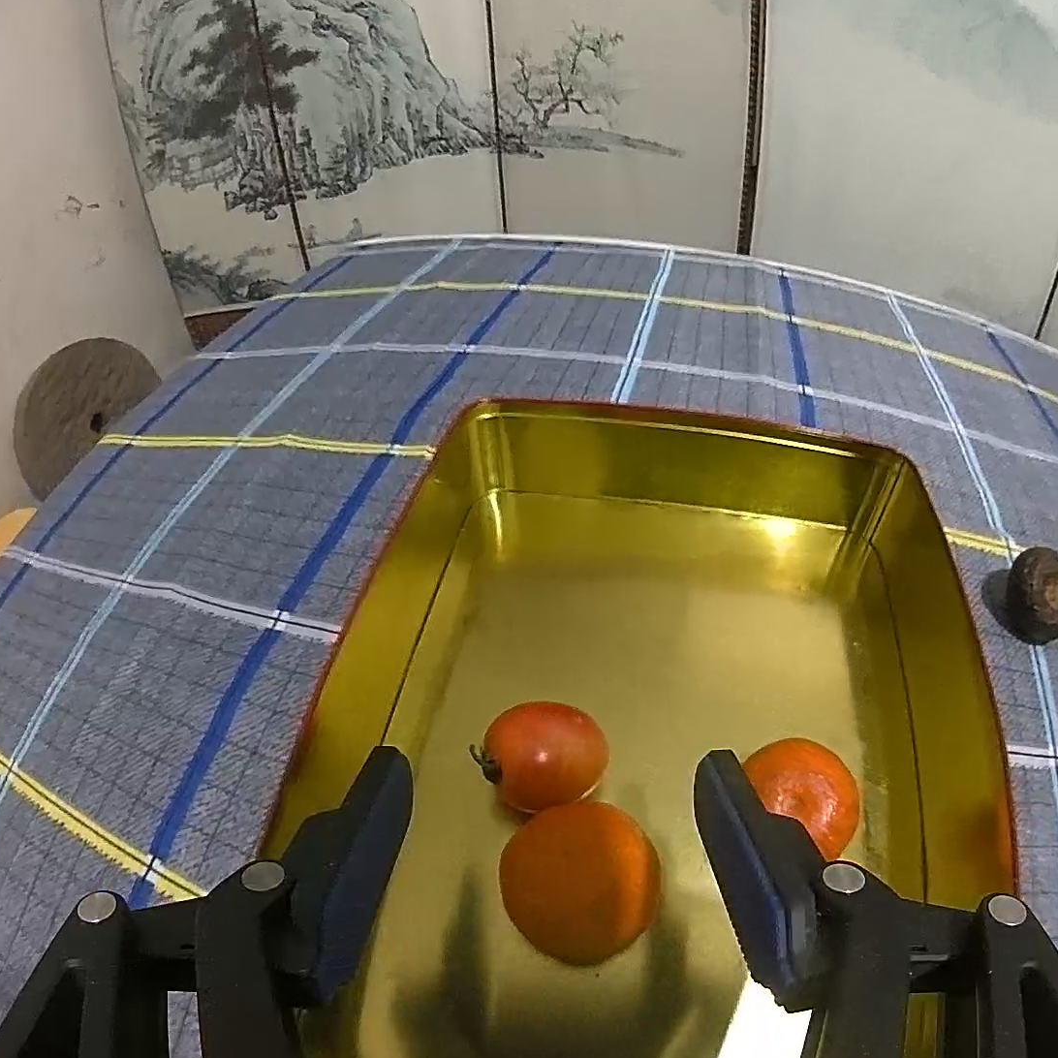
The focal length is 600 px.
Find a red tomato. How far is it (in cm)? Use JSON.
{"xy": [544, 750], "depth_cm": 15.1}
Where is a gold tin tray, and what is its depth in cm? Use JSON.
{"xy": [705, 583], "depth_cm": 21.9}
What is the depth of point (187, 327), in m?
1.36
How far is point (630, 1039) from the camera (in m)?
0.12
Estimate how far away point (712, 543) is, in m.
0.23
